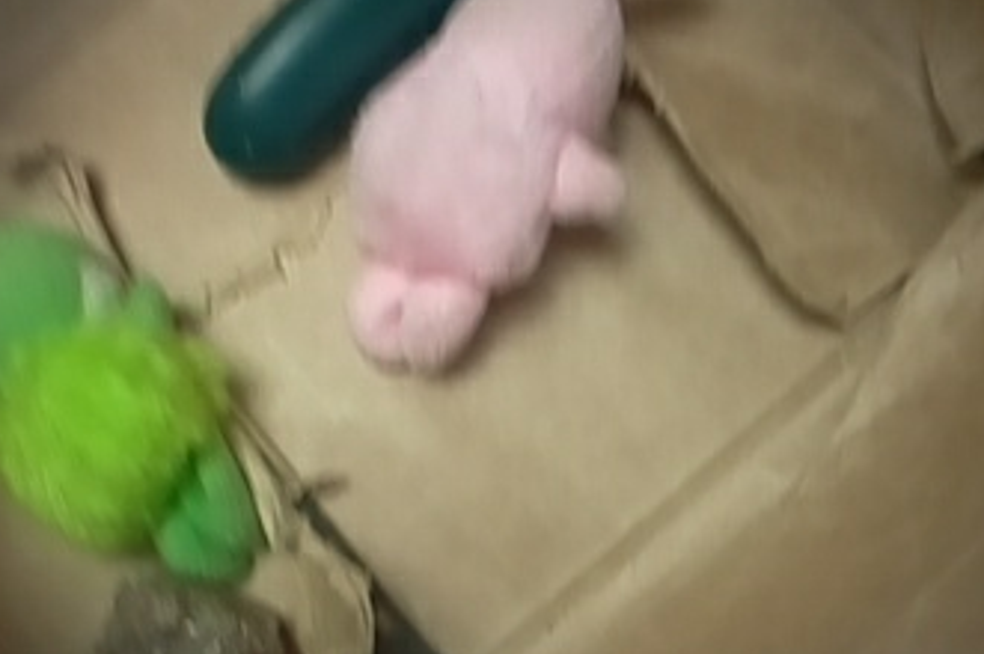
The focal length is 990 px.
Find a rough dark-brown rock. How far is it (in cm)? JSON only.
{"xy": [197, 652], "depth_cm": 17.5}
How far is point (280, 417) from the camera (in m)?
0.20
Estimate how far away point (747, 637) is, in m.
0.18
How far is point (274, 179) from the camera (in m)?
0.21
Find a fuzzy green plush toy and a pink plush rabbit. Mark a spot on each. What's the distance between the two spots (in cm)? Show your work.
Fuzzy green plush toy: pixel (96, 417), depth ~ 16.8 cm
Pink plush rabbit: pixel (483, 132), depth ~ 17.0 cm
Gap in the image plane ~ 8.3 cm
Depth gap = 17.0 - 16.8 = 0.2 cm
Straight-line distance = sqrt(gap in the image plane**2 + depth gap**2) = sqrt(8.3**2 + 0.2**2) = 8.3 cm
